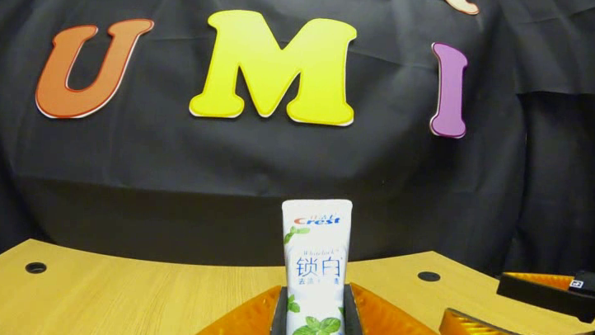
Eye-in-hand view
The nearer to the camera, of point column 139, row 305 and point column 387, row 261, is point column 139, row 305.
The photo places point column 331, row 190 at a depth of 55.1 cm.
The depth of point column 409, row 78 is 59.1 cm.
